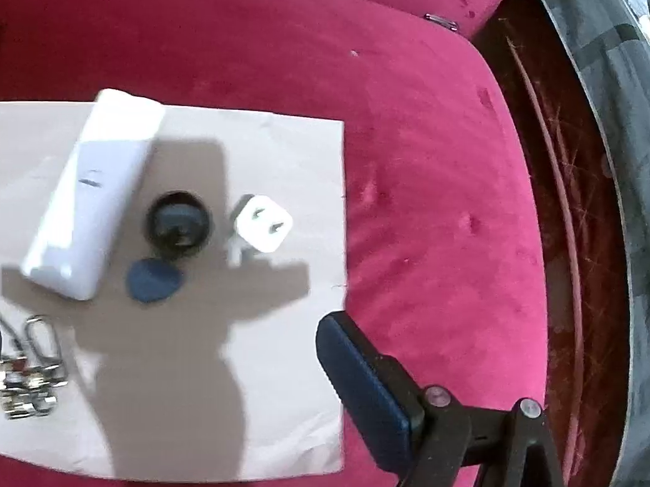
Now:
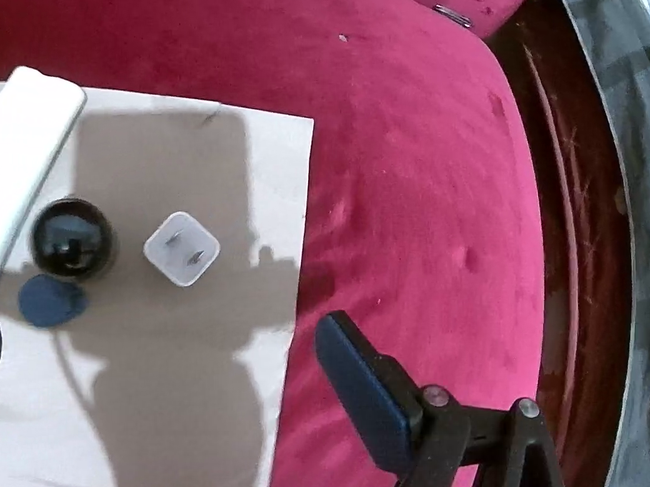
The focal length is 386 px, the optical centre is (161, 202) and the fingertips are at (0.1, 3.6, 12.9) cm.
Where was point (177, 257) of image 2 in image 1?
[262, 229]
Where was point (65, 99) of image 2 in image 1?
[153, 114]
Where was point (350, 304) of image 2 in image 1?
[385, 266]
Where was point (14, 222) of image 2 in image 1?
[121, 216]
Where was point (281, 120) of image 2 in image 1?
[318, 123]
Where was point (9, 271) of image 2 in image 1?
[116, 259]
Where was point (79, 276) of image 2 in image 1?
[182, 254]
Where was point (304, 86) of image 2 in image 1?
[332, 95]
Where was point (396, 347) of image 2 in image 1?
[424, 298]
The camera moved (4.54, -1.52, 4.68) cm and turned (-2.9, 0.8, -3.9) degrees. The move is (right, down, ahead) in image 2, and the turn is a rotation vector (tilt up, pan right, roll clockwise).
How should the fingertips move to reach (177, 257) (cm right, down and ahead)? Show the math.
Match in image 1: (262, 229)
Lens distortion: small
Corrected for the turn = (262, 229) rotated by (2.9, -0.8, 3.9) degrees = (255, 216)
Disparity in x = 255 - 177 = 78 px
Pixels from centre = 255 - 161 = 94 px
Depth = (focal length × move right - pixels from centre × move ahead) / disparity = (386 × 4.54 - 94 × 4.68) / 78 = (1752.44 - 439.92) / 78 = 1312.52 / 78 = 16.8 cm
Right of the camera = (x - centre x) × depth / focal length = (177 - 161) × 16.8 / 386 = 0.7 cm
Down from the camera = (y - centre y) × depth / focal length = (257 - 202) × 16.8 / 386 = 2.4 cm
From the fingertips = (right, down, depth) - fingertips = (0.7, 2.4, 16.8) - (0.1, 3.6, 12.9) = (0.6, -1.2, 3.9) cm
If I closed now, would that point be between the fingertips? no
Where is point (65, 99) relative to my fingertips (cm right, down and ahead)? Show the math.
Match in image 1: (153, 114)
Lens distortion: small
Corrected for the turn = (153, 114) rotated by (2.9, -0.8, 3.9) degrees = (154, 93)
Disparity in x = 154 - 65 = 89 px
Pixels from centre = 154 - 161 = -7 px
Depth = (focal length × move right - pixels from centre × move ahead) / disparity = (386 × 4.54 - (-7) × 4.68) / 89 = (1752.44 - (-32.76)) / 89 = 1785.2 / 89 = 20.1 cm
Right of the camera ≈ -5.2 cm
Down from the camera ≈ -5.6 cm
From the fingertips = (right, down, depth) - fingertips = (-5.2, -5.6, 20.1) - (0.1, 3.6, 12.9) = (-5.3, -9.2, 7.2) cm
If I closed now, would that point be between the fingertips? no
